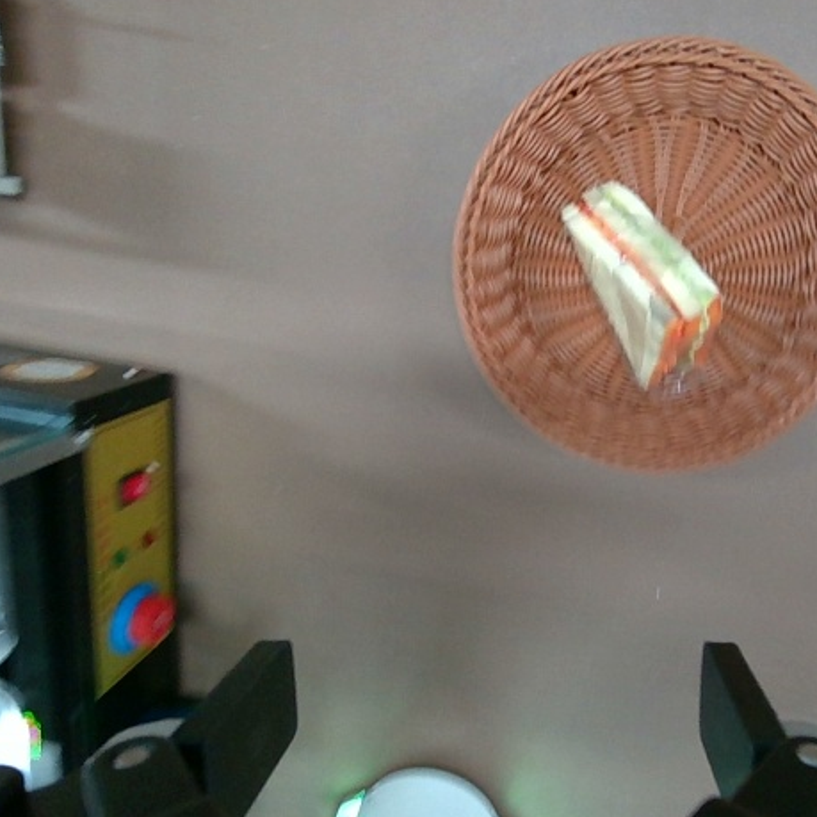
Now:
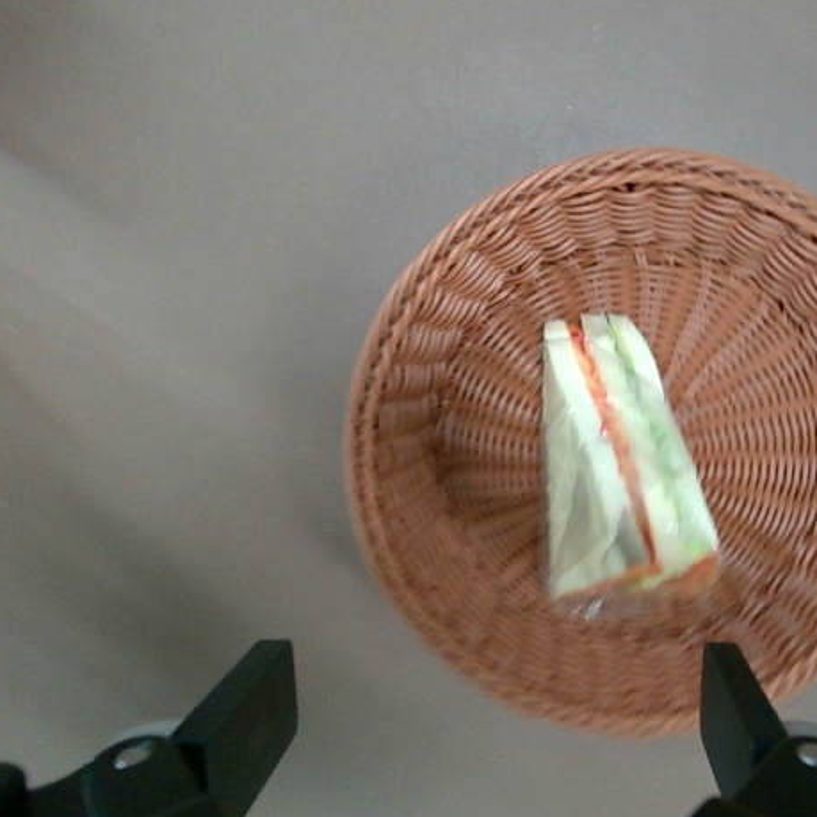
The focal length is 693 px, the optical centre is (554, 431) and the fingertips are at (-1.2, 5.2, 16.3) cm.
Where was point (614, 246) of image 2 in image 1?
[583, 137]
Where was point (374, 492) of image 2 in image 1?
[501, 369]
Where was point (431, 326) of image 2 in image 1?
[489, 248]
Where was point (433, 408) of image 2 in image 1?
[514, 302]
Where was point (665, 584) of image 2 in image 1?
[708, 340]
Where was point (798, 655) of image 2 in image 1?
out of view
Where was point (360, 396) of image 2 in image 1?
[465, 311]
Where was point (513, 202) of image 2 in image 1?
[504, 140]
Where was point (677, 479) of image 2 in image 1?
[679, 264]
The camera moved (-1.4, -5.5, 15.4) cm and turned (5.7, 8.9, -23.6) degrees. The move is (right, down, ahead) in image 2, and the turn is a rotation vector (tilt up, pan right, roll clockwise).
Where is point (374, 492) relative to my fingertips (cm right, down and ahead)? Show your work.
Match in image 1: (501, 369)
Lens distortion: small
With the camera's turn undone = (501, 369) rotated by (-5.7, -8.9, 23.6) degrees = (410, 397)
Shift in y = 397 − 492 = -95 px
Pixels from centre = 397 − 431 = -34 px
Depth = (focal length × move down − pixels from centre × move ahead) ÷ shift = (693 × (-5.5) − (-34) × 15.4) ÷ (-95) = (-3811.5 − (-523.6)) ÷ (-95) = -3287.9 ÷ (-95) = 34.6 cm
Right of the camera = (x − centre x) × depth ÷ focal length = (374 − 554) × 34.6 ÷ 693 = -9.0 cm
Down from the camera = (y − centre y) × depth ÷ focal length = (492 − 431) × 34.6 ÷ 693 = 3.0 cm
Offset = (right, down, depth) − fingertips = (-9.0, 3.0, 34.6) − (-1.2, 5.2, 16.3) = (-7.8, -2.2, 18.3) cm
Between the fingers? no
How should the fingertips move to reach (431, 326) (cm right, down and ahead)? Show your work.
Match in image 1: (489, 248)
Lens distortion: small
With the camera's turn undone = (489, 248) rotated by (-5.7, -8.9, 23.6) degrees = (449, 283)
Shift in y = 283 − 326 = -43 px
Pixels from centre = 283 − 431 = -148 px
Depth = (focal length × move down − pixels from centre × move ahead) ÷ shift = (693 × (-5.5) − (-148) × 15.4) ÷ (-43) = (-3811.5 − (-2279.2)) ÷ (-43) = -1532.3 ÷ (-43) = 35.6 cm
Right of the camera = (x − centre x) × depth ÷ focal length = (431 − 554) × 35.6 ÷ 693 = -6.3 cm
Down from the camera = (y − centre y) × depth ÷ focal length = (326 − 431) × 35.6 ÷ 693 = -5.4 cm
Offset = (right, down, depth) − fingertips = (-6.3, -5.4, 35.6) − (-1.2, 5.2, 16.3) = (-5.1, -10.6, 19.3) cm
Between the fingers? no
